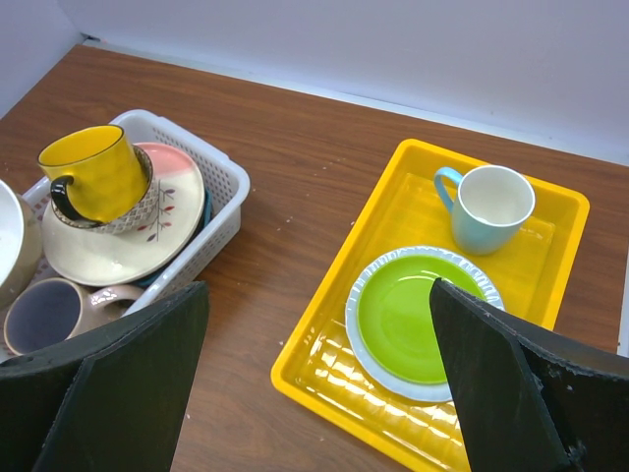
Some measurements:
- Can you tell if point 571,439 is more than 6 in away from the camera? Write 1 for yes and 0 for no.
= 0
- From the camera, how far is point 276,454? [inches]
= 17.1
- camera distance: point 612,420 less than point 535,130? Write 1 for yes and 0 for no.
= 1
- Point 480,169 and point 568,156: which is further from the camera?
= point 568,156
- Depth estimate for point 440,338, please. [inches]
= 5.4
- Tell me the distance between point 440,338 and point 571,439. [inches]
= 2.8
